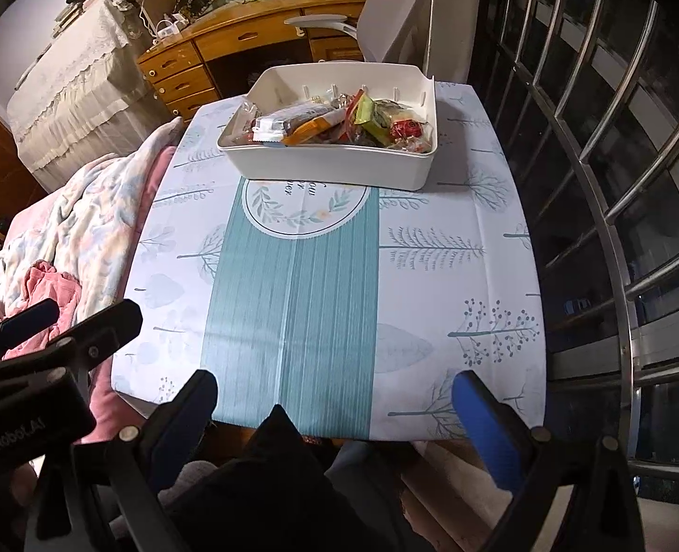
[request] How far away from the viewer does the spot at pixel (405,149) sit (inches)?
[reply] 14.0 in
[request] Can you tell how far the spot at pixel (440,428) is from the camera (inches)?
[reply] 11.8 in
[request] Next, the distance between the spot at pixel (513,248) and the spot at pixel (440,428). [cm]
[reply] 27.2 cm
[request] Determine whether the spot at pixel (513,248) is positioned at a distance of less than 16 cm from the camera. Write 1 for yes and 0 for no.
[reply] 0
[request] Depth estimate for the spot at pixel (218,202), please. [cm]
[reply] 46.0 cm
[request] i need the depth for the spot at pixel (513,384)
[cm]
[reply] 30.5 cm
